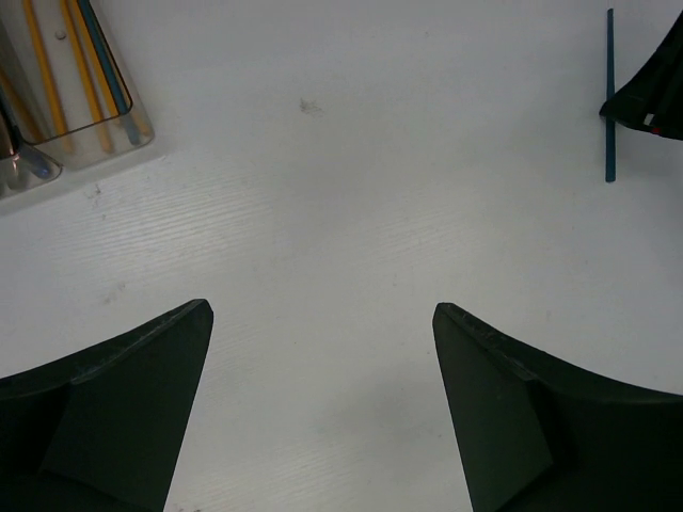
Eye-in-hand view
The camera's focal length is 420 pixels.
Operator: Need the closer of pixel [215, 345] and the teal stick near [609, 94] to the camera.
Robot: Pixel [215, 345].
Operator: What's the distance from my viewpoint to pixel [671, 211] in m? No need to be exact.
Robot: 0.42 metres.
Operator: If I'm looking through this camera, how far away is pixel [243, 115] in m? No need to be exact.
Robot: 0.37 metres.
